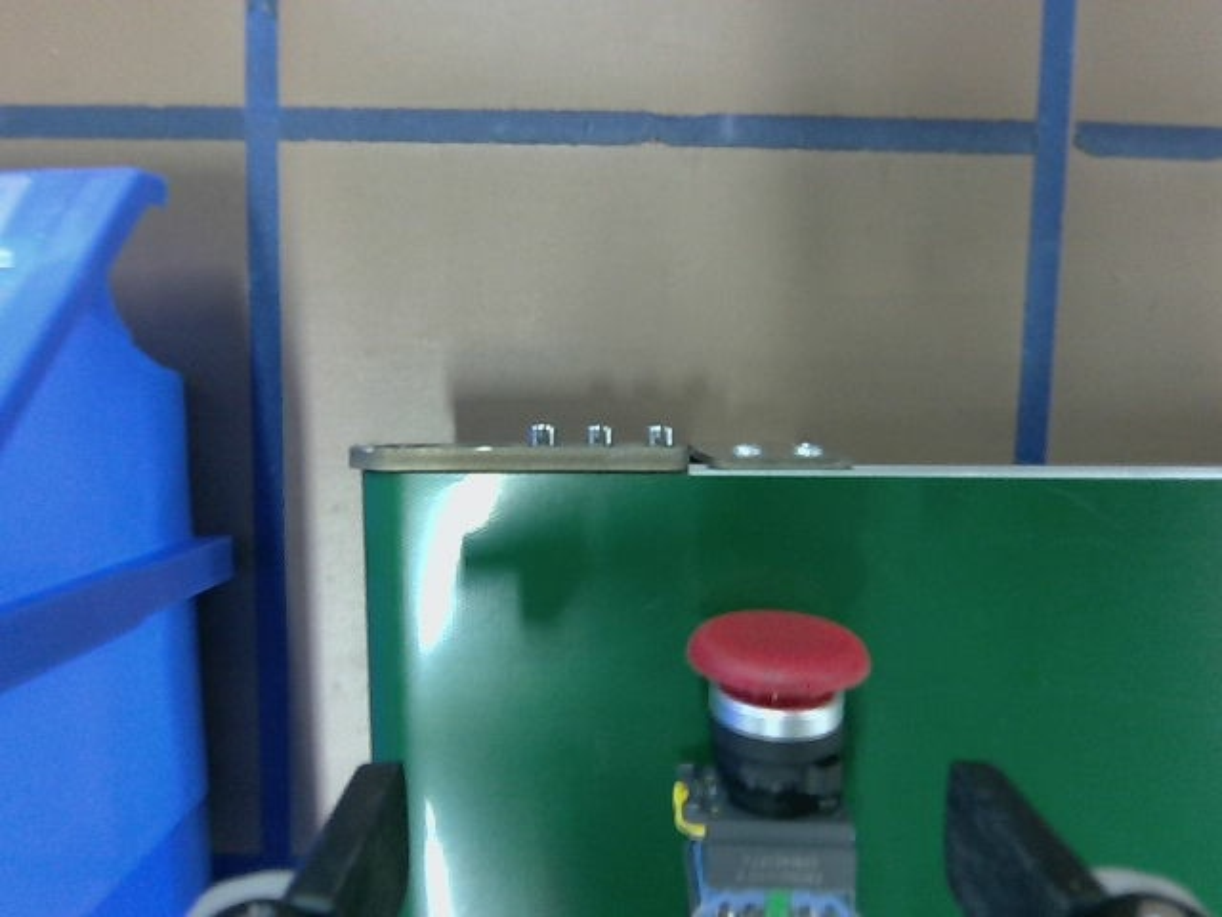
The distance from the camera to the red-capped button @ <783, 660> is 8.2 inches.
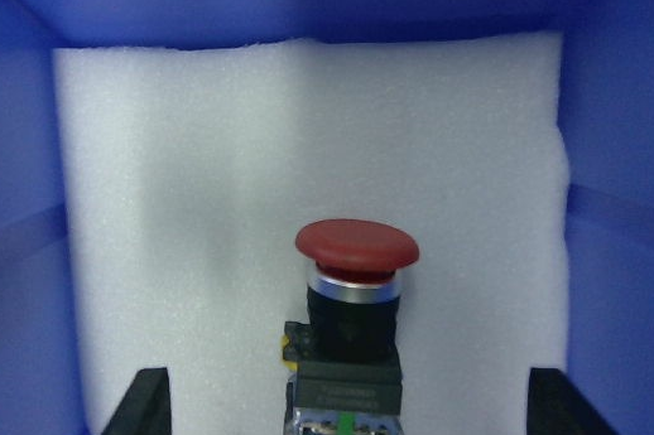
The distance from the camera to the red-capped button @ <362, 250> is 6.8 inches.
